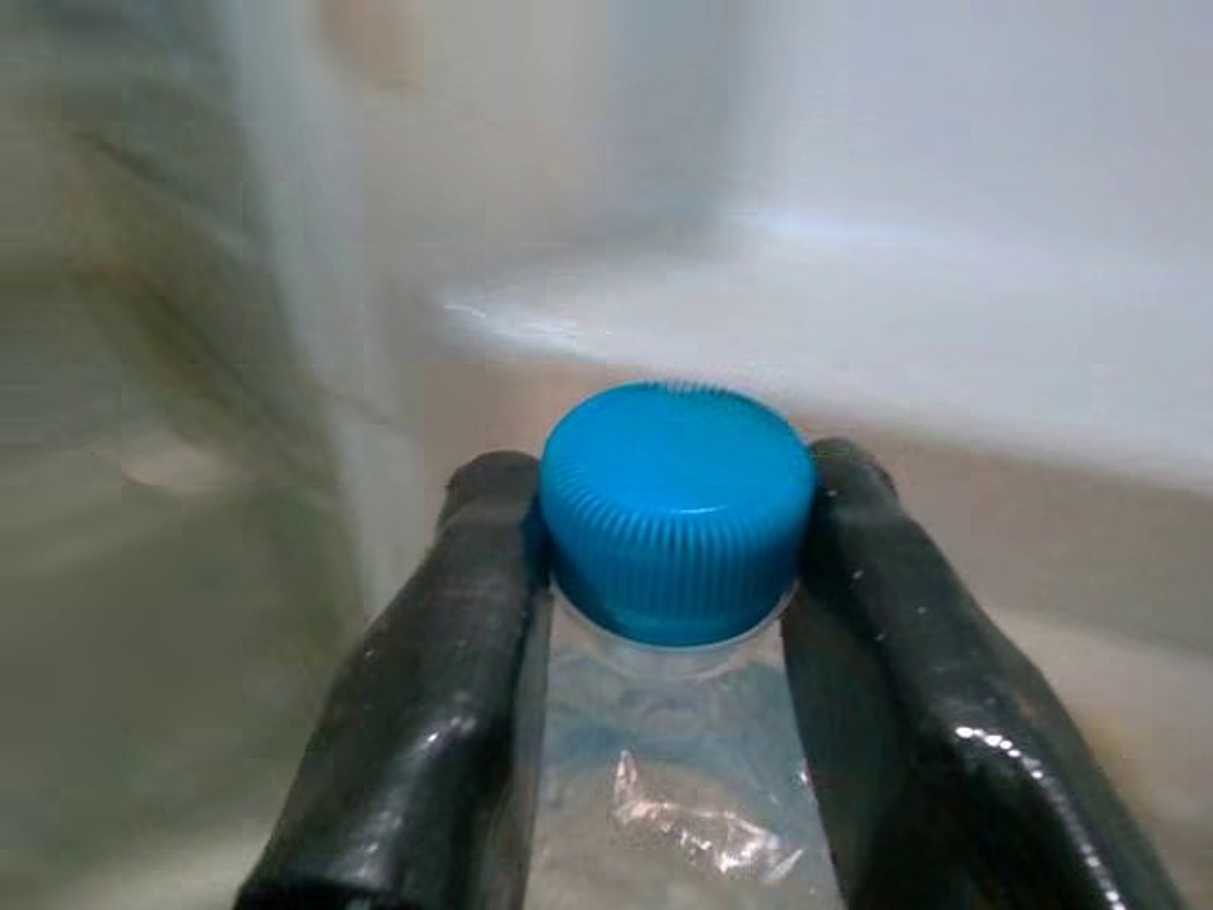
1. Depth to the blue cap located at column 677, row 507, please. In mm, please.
75mm
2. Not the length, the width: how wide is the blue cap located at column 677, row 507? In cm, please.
2.8cm
